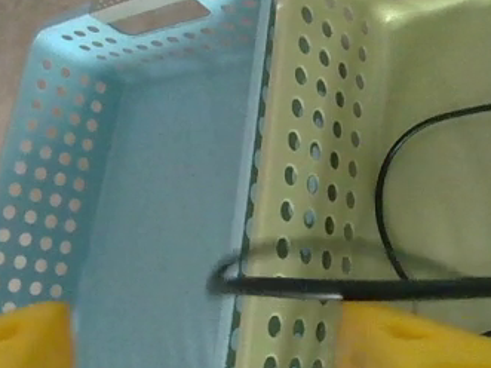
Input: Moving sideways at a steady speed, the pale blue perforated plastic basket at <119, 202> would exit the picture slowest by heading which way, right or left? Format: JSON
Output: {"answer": "right"}
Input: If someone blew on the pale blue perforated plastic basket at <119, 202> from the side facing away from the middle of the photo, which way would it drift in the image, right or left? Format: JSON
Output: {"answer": "right"}
